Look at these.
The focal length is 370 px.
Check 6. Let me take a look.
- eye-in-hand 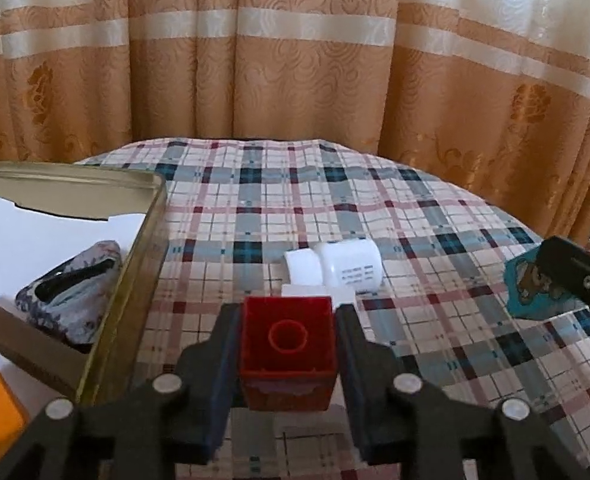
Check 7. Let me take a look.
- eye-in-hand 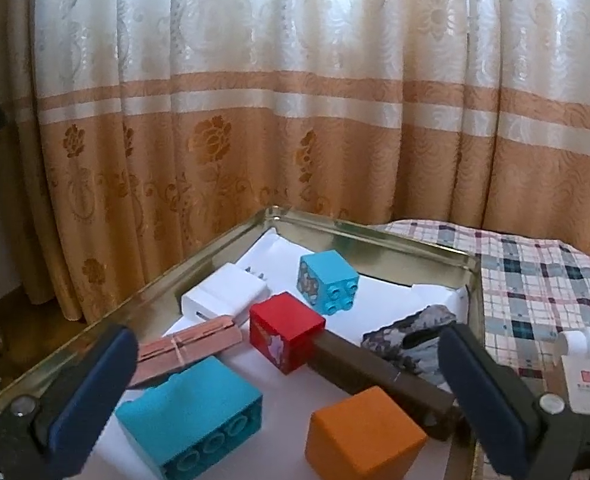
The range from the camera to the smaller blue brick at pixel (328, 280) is 0.261 m.
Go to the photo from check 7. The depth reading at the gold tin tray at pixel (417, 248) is 0.299 m.
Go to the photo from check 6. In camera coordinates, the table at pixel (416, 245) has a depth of 0.280 m.
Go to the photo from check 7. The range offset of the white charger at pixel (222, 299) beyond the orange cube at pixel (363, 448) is 0.111 m.
